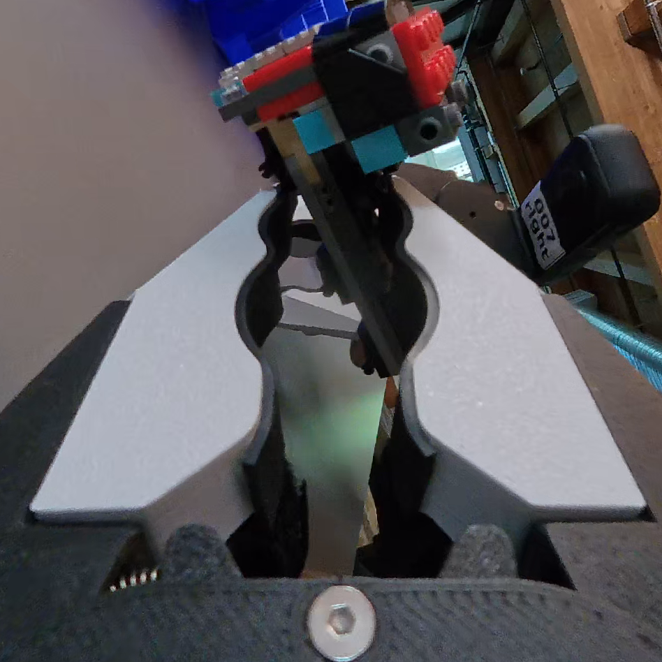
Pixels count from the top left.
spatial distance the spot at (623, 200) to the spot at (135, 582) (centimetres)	21.8
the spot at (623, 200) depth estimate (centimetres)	21.6
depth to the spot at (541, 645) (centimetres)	5.4
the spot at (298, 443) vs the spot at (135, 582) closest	spot at (135, 582)
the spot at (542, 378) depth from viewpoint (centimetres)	8.1
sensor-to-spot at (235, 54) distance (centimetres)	40.2
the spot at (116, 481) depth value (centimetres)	7.0
